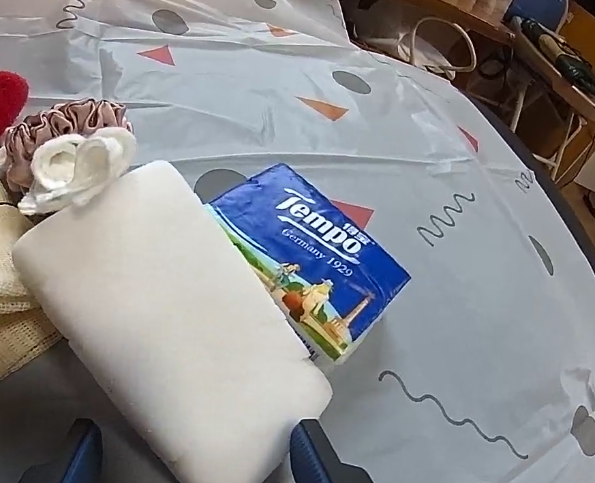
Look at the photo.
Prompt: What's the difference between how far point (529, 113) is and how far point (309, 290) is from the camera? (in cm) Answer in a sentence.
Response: It's 141.2 cm deeper.

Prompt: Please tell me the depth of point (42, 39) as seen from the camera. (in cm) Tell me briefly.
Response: Estimated at 21.7 cm.

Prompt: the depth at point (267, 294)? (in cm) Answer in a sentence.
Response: Its depth is about 12.7 cm.

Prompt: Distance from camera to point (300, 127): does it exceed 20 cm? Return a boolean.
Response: true

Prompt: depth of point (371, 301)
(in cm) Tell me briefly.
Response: 14.7 cm or so.

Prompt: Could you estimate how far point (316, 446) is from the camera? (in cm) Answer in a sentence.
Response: It's 9.9 cm away.

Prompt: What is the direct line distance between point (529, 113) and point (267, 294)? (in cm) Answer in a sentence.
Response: That's roughly 185.5 cm.

